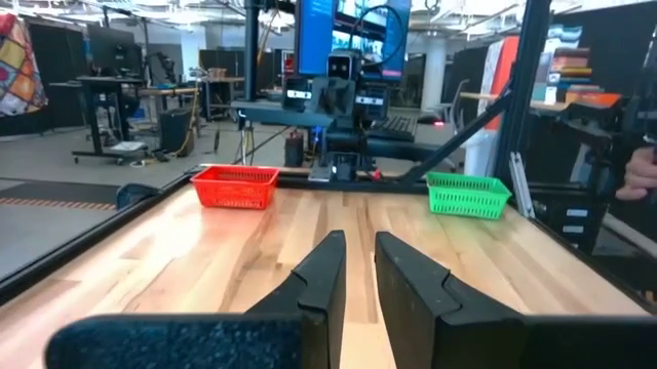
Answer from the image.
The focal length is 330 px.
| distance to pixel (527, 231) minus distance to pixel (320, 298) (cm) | 52 |
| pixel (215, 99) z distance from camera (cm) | 538 |
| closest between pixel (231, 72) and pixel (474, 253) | pixel (474, 253) |
